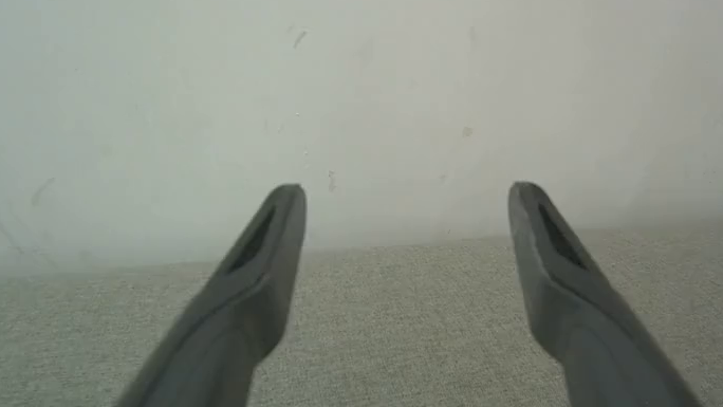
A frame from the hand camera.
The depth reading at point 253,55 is 15.5 inches.
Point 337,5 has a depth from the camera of 15.1 inches.
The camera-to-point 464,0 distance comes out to 15.6 inches.
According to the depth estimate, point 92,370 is 10.6 inches from the camera.
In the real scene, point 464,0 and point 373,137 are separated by 5.4 inches, point to point.
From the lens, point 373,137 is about 17.4 inches away.
